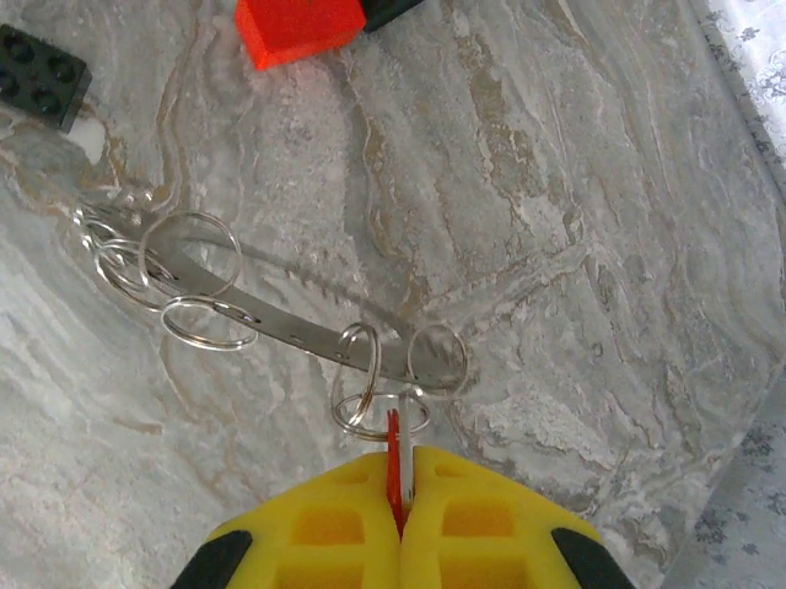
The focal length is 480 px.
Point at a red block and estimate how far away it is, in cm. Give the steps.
Pixel: (283, 31)
Opposite edges: (241, 34), (356, 34)
Size in the image = 356 - 241 = 115 px
Physical size ≈ 6.1 cm
Distance = focal length * physical size / size in the image = 480 * 6.1 / 115 = 25.5 cm
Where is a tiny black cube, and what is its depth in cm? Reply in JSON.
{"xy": [44, 82], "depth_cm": 20.8}
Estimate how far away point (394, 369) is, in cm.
31.4
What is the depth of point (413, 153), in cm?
30.7
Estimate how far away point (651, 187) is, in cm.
40.4
